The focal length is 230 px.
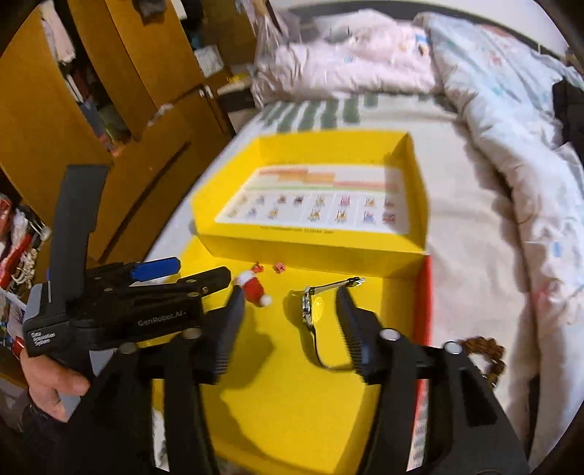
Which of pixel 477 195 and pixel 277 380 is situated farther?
pixel 477 195

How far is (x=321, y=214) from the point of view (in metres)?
0.298

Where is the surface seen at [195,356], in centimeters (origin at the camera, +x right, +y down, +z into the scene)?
(-3.3, 4.3, 6.6)

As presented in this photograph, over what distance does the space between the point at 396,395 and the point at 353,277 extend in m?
0.209

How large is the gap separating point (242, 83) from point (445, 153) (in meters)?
1.337

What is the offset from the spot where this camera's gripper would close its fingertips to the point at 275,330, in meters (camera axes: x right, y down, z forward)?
(-0.017, 0.078, 0.122)

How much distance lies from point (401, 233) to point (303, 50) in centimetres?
73.9

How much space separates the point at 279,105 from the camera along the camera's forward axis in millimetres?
724

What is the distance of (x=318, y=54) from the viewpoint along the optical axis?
0.579 meters

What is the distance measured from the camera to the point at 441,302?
0.217 metres

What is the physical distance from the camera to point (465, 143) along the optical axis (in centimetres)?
37.1

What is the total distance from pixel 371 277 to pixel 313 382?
14.4 centimetres

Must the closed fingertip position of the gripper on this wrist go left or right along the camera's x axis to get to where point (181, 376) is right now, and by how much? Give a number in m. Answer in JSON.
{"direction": "left", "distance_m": 0.034}

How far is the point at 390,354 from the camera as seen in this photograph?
6.5 centimetres

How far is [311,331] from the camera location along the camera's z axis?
0.238 meters

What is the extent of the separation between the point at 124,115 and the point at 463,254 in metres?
1.131

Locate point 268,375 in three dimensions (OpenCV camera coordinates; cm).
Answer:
(-2.2, 15.5, 21.5)

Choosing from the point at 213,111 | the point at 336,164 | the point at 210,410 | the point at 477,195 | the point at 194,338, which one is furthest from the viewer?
the point at 213,111

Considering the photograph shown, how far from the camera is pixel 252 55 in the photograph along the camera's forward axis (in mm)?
1223

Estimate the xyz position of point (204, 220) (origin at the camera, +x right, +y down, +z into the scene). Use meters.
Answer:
(-0.131, -0.022, 0.338)

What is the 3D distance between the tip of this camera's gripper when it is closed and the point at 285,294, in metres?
0.159

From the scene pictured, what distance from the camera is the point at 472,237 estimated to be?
0.804 feet

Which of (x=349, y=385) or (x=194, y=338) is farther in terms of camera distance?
(x=349, y=385)

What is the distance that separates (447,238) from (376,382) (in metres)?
0.278

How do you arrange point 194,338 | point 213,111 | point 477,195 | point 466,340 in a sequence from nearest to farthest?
point 194,338 < point 466,340 < point 477,195 < point 213,111

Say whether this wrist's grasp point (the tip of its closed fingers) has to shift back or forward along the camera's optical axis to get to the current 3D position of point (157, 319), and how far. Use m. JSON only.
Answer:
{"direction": "back", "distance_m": 0.024}

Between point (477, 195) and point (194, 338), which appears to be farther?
point (477, 195)
